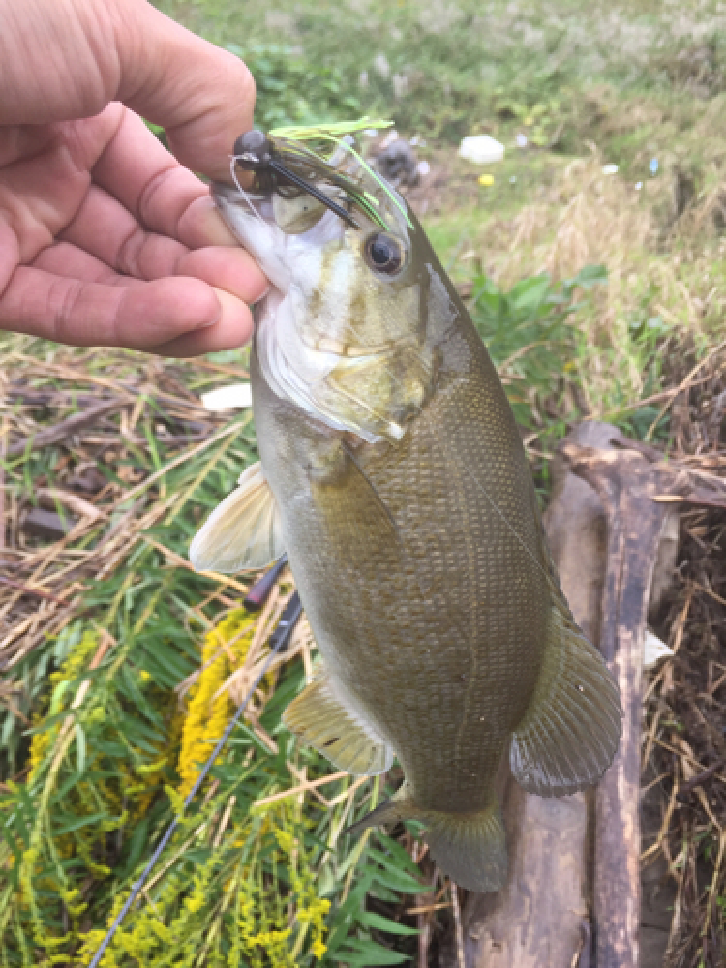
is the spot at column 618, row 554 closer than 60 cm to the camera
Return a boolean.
True
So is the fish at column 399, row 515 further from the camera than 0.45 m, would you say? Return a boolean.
False
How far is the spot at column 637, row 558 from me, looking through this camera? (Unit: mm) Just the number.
370
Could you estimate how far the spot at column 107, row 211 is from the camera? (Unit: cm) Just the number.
31.4
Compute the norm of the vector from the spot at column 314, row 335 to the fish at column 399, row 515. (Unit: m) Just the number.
0.059
